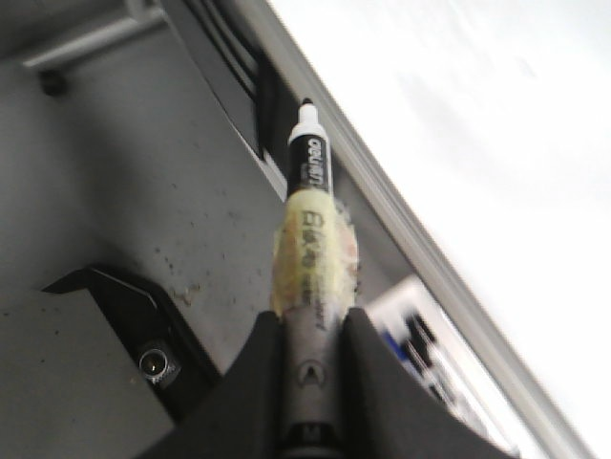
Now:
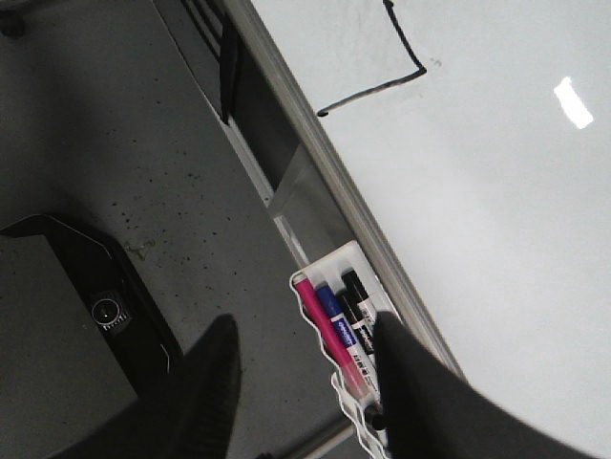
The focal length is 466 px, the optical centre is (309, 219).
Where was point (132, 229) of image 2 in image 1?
[176, 274]
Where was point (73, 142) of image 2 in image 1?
[116, 191]
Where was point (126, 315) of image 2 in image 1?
[175, 365]
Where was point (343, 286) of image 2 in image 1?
[405, 332]
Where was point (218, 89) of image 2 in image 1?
[252, 126]
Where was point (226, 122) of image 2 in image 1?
[263, 159]
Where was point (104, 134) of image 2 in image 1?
[145, 181]
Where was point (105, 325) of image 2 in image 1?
[154, 378]
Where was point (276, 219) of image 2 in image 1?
hidden
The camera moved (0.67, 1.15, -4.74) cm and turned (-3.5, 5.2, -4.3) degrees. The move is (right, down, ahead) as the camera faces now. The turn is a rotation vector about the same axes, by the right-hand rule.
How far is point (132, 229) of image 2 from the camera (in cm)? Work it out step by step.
Same point in image 1: (176, 274)
Lens distortion: small
Corrected for the turn = (176, 274) rotated by (3.5, -5.2, 4.3) degrees = (127, 235)
Disparity in y = 235 - 229 = 6 px, too small to triangulate
Estimated depth ~ 110.7 cm
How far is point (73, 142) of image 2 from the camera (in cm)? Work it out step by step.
Same point in image 1: (116, 191)
Lens distortion: small
Corrected for the turn = (116, 191) rotated by (3.5, -5.2, 4.3) degrees = (67, 144)
Disparity in x = 67 - 73 = -6 px, too small to triangulate
Estimated depth ~ 112.4 cm
